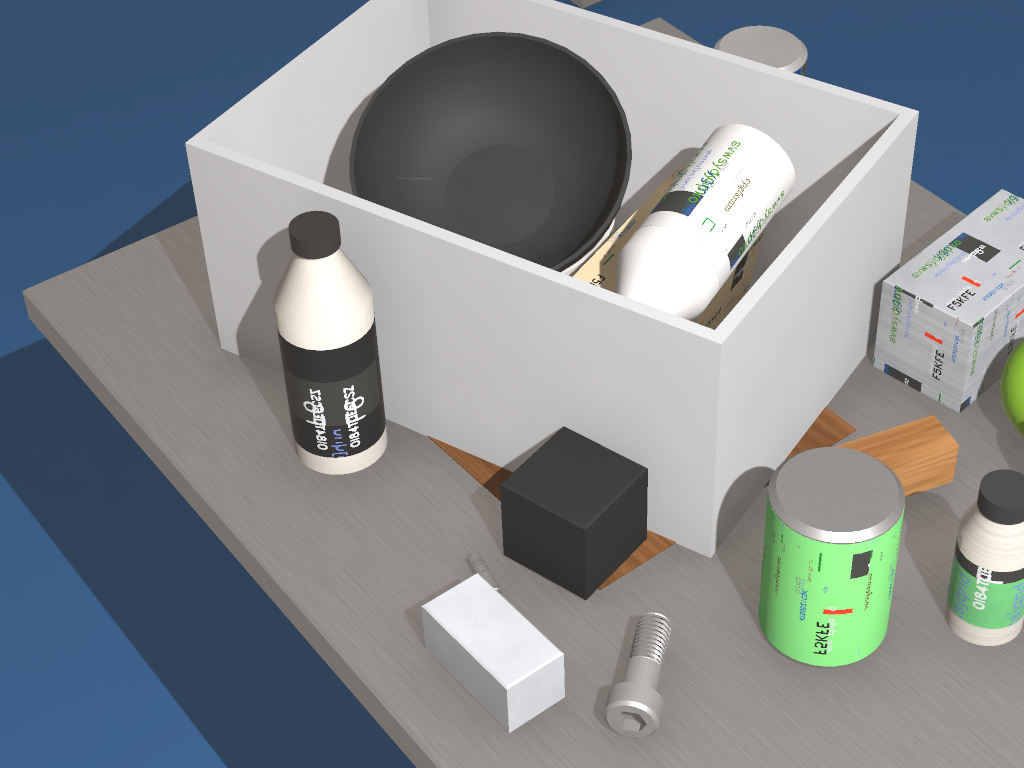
- Distance of the cube @ [574, 512] from the lens (feet)? Answer in a sentence.
- Its depth is about 3.7 feet.
- Say the depth of the bottle @ [705, 222]. (in feet) Answer in a sentence.
- That's 3.9 feet.
- Need depth of the bolt @ [640, 680] from the camera. (in feet) Tell me briefly.
- Roughly 3.5 feet from the viewpoint.
- depth of the bowl @ [498, 146]
(in feet) Tell me briefly.
- Somewhere near 4.3 feet.
- What depth would a depth sensor at the camera report for the spot at pixel [525, 139] (feet)? Answer in a sentence.
- It's roughly 4.3 feet from the lens.
- Could you check which is nearer to the camera, the spot at pixel [31, 134] or the spot at pixel [533, 608]? Tell me briefly.
- Should be the spot at pixel [533, 608].
